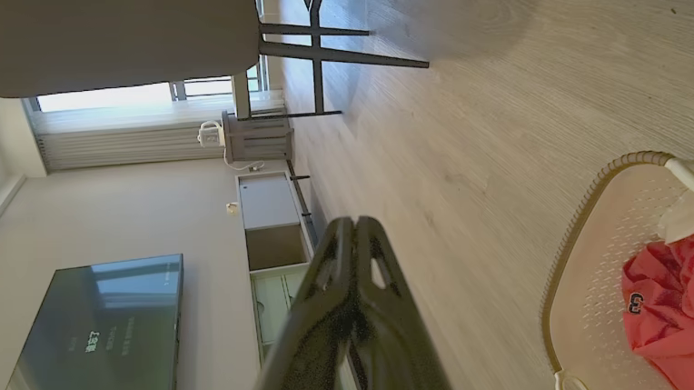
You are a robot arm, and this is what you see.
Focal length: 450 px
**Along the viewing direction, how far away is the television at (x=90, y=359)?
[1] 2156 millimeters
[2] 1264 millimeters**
1

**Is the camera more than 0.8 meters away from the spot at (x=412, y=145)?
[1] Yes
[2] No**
1

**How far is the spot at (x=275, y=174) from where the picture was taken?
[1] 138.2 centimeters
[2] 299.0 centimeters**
2

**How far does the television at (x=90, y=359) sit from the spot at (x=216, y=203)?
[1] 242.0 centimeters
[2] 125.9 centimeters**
2

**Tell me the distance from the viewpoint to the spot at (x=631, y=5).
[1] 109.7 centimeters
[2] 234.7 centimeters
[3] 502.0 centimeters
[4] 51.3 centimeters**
4

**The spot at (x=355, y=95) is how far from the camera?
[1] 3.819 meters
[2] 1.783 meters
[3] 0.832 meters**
2

